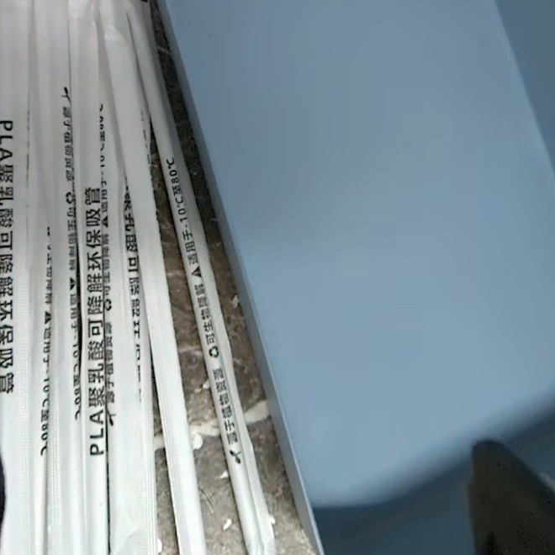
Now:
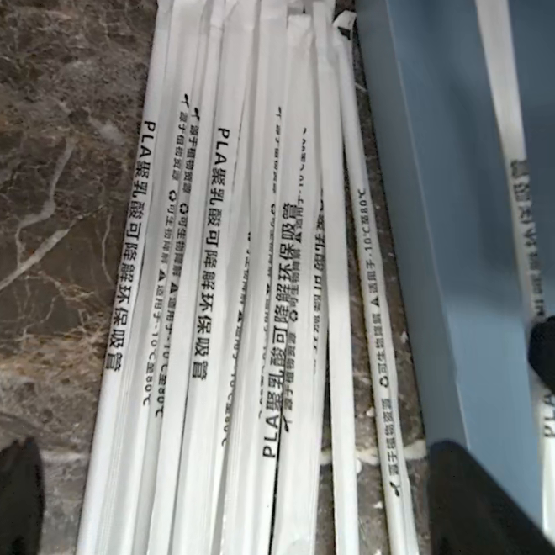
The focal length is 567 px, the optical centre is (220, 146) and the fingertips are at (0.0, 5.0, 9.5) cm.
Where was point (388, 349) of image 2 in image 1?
[215, 318]
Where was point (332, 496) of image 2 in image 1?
[168, 478]
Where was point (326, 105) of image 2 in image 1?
[119, 76]
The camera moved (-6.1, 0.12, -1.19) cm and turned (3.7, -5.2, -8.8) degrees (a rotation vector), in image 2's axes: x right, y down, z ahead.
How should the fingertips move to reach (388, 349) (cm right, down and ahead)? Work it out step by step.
Match in image 1: (215, 318)
Lens distortion: small
Corrected for the turn = (215, 318) rotated by (-3.7, 5.2, 8.8) degrees = (237, 360)
Parallax in x = 237 - 388 = -151 px
Pixels from centre = 237 - 220 = 17 px
Depth = (focal length * move right - pixels from centre * move ahead) / parallax = (567 * (-6.1) - 17 * (-1.19)) / (-151) = (-3458.7 - (-20.23)) / (-151) = -3438.47 / (-151) = 22.8 cm
Right of the camera: about 6.8 cm
Down from the camera: about 7.6 cm
Offset = (right, down, depth) - fingertips = (6.8, 7.6, 22.8) - (0.0, 5.0, 9.5) = (6.8, 2.6, 13.3) cm
Between the fingers? no
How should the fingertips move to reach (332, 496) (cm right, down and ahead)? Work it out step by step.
Match in image 1: (168, 478)
Lens distortion: small
Corrected for the turn = (168, 478) rotated by (-3.7, 5.2, 8.8) degrees = (164, 517)
Parallax in x = 164 - 332 = -168 px
Pixels from centre = 164 - 220 = -56 px
Depth = (focal length * move right - pixels from centre * move ahead) / parallax = (567 * (-6.1) - (-56) * (-1.19)) / (-168) = (-3458.7 - 66.64) / (-168) = -3525.34 / (-168) = 21.0 cm
Right of the camera: about 4.2 cm
Down from the camera: about 12.2 cm
Offset = (right, down, depth) - fingertips = (4.2, 12.2, 21.0) - (0.0, 5.0, 9.5) = (4.2, 7.2, 11.5) cm
Between the fingers? no
